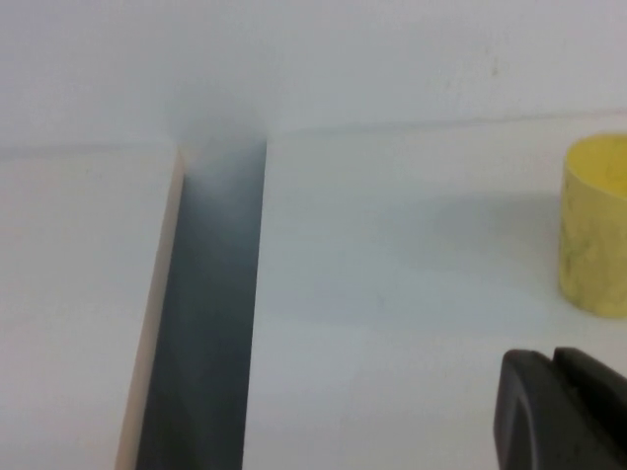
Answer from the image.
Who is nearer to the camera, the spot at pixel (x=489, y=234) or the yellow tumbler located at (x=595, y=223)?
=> yellow tumbler located at (x=595, y=223)
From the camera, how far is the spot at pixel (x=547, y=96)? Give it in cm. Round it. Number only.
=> 59
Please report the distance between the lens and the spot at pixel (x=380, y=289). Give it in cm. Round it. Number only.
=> 41
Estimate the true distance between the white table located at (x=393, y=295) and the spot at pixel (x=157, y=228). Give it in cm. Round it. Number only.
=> 21
